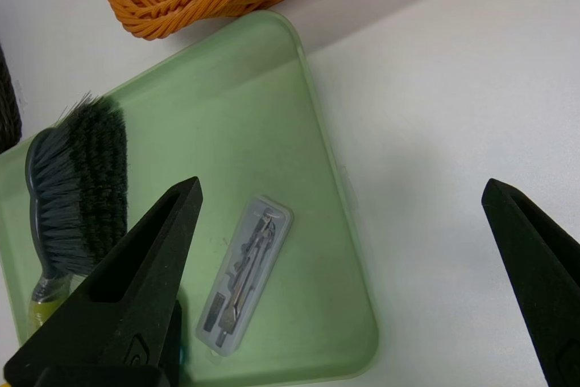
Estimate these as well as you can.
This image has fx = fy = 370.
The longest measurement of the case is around 13 cm.
